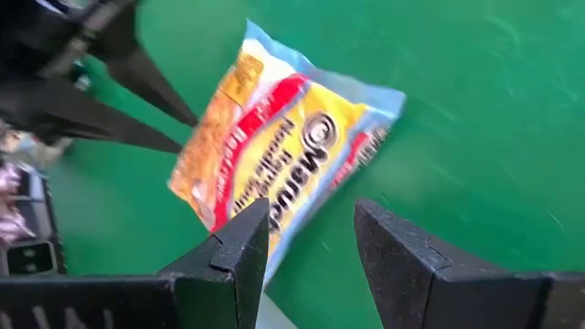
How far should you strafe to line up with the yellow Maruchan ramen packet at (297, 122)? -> 0.3 inches to the left, approximately.
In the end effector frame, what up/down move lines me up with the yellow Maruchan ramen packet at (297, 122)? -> 0.7 inches up in the tool frame.
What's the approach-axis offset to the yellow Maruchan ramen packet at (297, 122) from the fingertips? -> Roughly 3.0 inches ahead of the tips.
